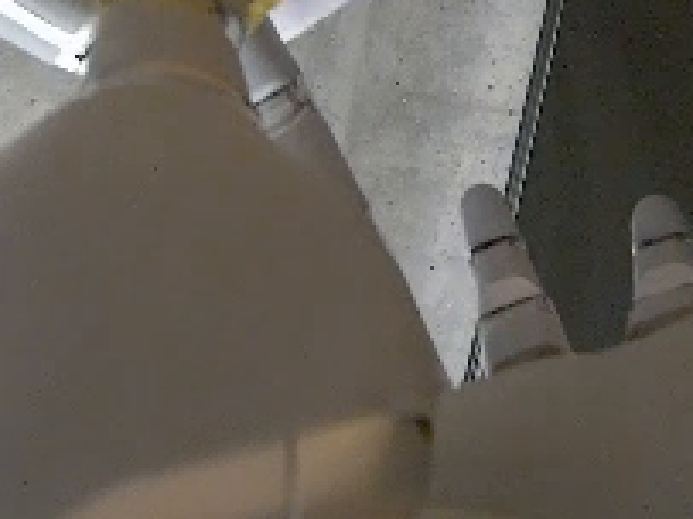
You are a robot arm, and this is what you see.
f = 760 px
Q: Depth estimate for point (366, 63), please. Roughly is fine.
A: About 93 centimeters.
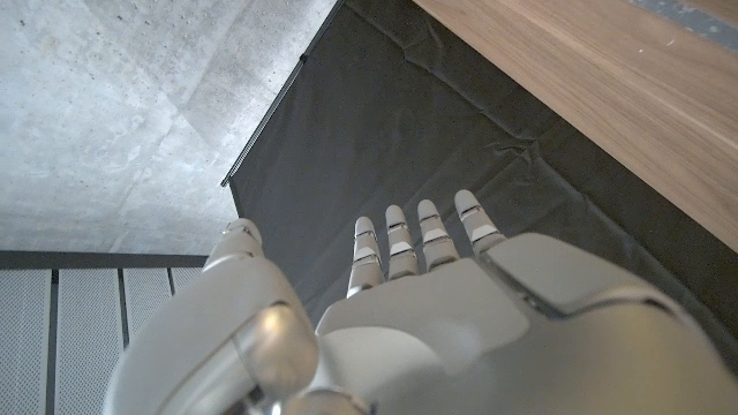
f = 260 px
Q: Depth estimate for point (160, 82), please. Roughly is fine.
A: About 83 centimeters.
